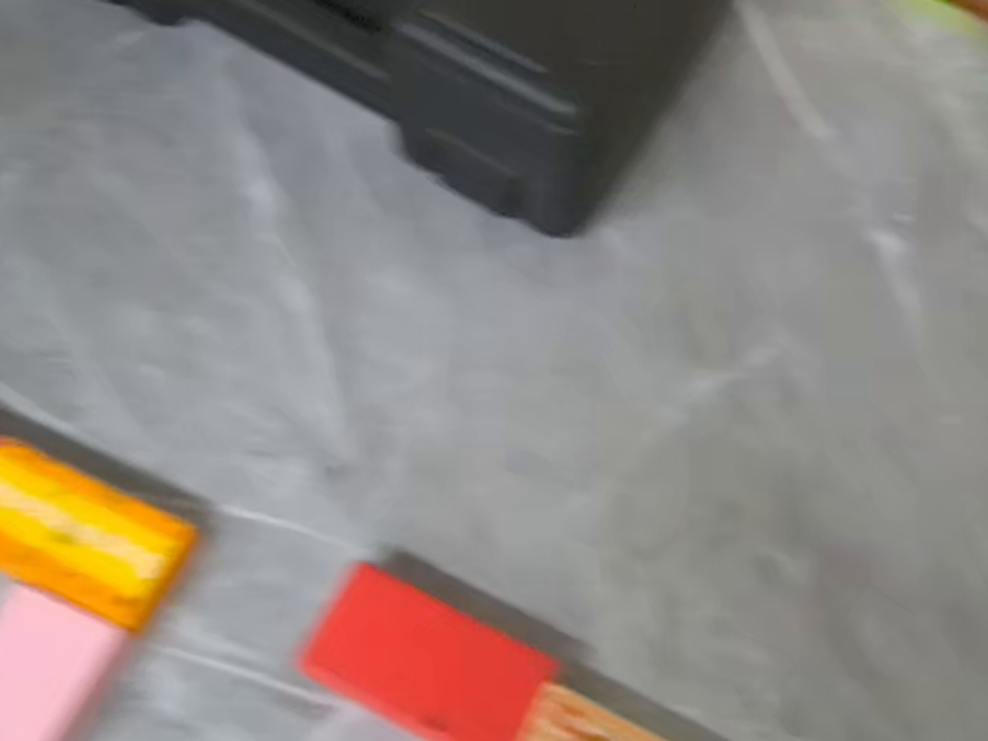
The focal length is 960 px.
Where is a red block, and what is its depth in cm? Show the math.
Location: (419, 661)
Opposite edges: (327, 615), (524, 717)
Apparent size = sqrt((524 - 327)^2 + (717 - 615)^2) = 222 px
Actual size: about 5.7 cm
Depth = focal length * actual size / apparent size = 960 * 5.7 / 222 = 24.6 cm
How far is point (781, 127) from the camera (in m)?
0.369
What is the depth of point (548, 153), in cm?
28.6
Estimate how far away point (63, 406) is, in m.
0.278
